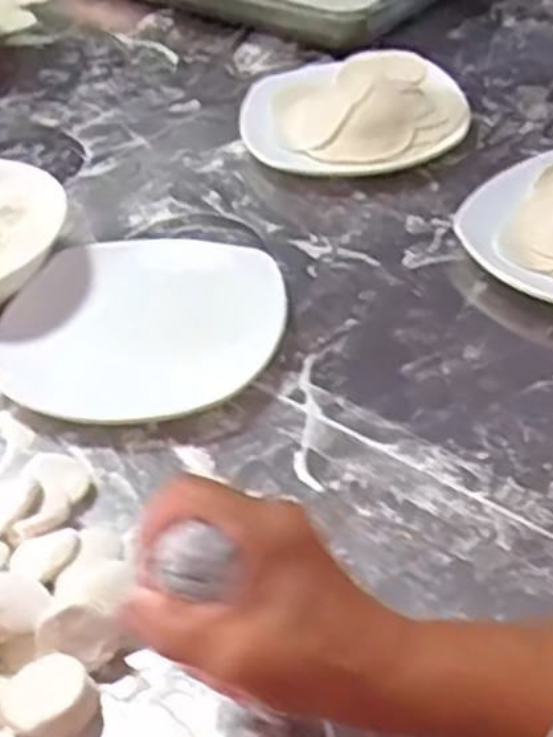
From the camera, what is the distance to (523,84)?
0.82m

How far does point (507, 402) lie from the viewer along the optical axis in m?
0.54

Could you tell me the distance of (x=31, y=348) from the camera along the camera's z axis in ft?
1.93

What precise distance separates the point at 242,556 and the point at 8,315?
0.34 metres

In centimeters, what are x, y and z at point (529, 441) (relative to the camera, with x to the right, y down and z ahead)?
(14.3, 4.1, 51.4)

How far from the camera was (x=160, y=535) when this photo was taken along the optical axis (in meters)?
0.34

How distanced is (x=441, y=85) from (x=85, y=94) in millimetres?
333

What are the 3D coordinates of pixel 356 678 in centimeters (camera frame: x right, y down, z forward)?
(2.9, 11.0, 31.7)

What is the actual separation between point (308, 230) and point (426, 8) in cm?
34.9

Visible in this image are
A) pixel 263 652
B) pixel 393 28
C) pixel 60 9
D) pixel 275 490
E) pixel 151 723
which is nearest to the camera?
pixel 263 652

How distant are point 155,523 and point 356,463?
19.2 cm

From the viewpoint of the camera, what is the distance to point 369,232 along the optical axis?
681mm

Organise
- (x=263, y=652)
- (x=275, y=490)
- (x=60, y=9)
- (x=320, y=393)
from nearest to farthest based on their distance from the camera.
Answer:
(x=263, y=652)
(x=275, y=490)
(x=320, y=393)
(x=60, y=9)

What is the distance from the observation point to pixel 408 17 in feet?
2.91

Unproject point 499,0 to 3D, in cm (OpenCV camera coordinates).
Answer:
(22.0, -36.0, 94.1)

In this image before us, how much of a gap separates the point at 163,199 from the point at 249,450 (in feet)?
0.93

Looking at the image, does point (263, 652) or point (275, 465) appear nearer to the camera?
point (263, 652)

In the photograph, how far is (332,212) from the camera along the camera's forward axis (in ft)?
2.31

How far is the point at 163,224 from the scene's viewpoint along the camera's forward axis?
709 mm

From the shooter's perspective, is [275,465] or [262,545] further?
[275,465]

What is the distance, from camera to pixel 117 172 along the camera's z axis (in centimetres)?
77.2

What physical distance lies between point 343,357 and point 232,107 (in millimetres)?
337
